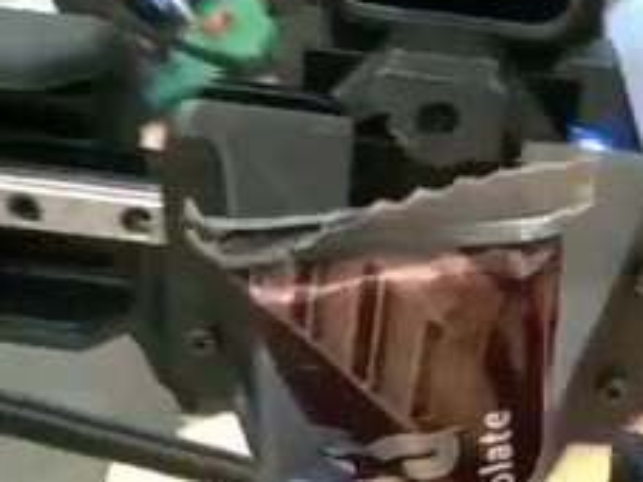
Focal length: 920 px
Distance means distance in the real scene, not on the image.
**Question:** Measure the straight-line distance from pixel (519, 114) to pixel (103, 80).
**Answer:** Roughly 2.8 in

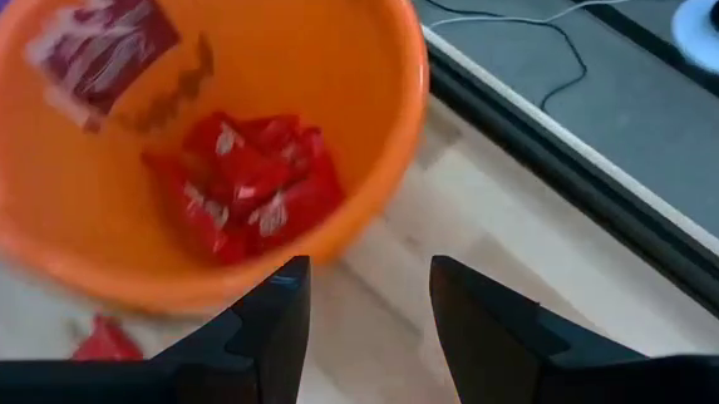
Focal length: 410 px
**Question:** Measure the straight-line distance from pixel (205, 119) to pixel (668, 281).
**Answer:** Roughly 11.9 in

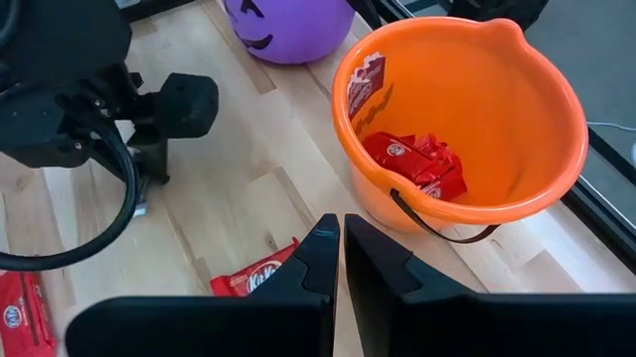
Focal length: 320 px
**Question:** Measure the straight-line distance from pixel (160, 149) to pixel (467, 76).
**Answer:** Roughly 10.8 in

